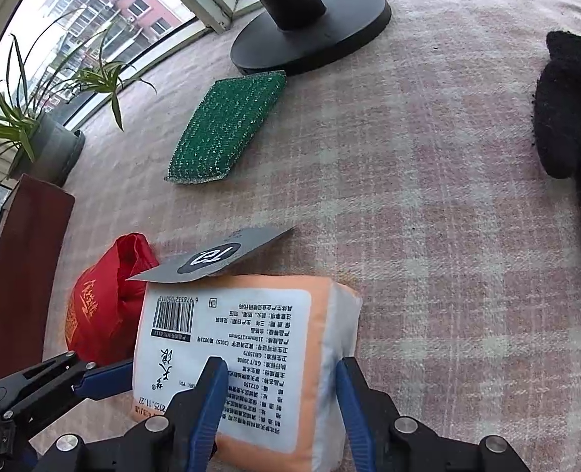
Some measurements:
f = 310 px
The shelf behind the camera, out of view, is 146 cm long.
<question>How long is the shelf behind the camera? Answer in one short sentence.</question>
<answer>The shelf is 146 cm long.</answer>
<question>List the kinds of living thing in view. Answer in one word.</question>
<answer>Plant</answer>
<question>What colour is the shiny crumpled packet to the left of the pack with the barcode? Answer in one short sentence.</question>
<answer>The shiny crumpled packet is red.</answer>
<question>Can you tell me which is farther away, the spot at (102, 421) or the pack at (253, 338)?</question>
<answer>the spot at (102, 421)</answer>
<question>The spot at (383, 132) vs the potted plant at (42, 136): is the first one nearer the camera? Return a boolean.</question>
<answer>true</answer>
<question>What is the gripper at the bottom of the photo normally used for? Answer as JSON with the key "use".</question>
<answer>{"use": "gripping and picking up objects"}</answer>
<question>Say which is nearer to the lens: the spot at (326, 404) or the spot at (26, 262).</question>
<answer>the spot at (326, 404)</answer>
